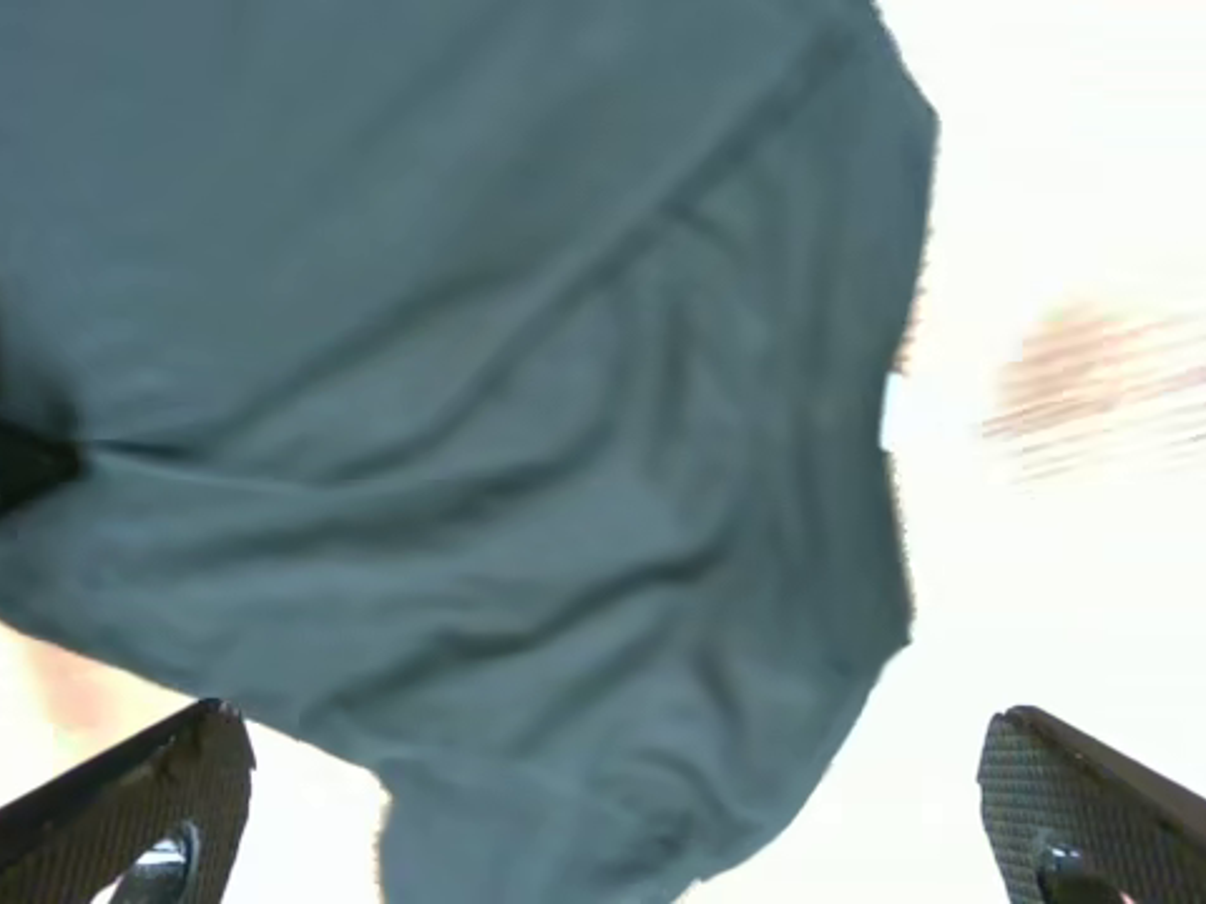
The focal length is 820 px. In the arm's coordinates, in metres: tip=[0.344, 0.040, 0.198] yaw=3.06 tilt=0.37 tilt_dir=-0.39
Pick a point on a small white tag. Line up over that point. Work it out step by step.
Small white tag: pixel (893, 413)
Spot straight below the gripper: (829, 374)
Error right in the image ≈ 0.022 m
Error up in the image ≈ -0.011 m
Image right, in the arm's axes = (cos(yaw), sin(yaw)) = (cos(3.06), sin(3.06)) = (-0.997, 0.082)
Image up, in the arm's axes = (-sin(yaw), cos(yaw)) = (-0.082, -0.997)
Move = error right * image right + error up * image up = 0.022 * (-0.997, 0.082) + (-0.011) * (-0.082, -0.997) = (-0.021, 0.013) m
New position = tip + move = (0.344, 0.040) + (-0.021, 0.013) = (0.323, 0.053) m
Length of the move = sqrt((-0.021)^2 + 0.013^2) = 0.025 m
Lined up to begin with (within 0.02 m)? 0.025 >= 0.02, so no
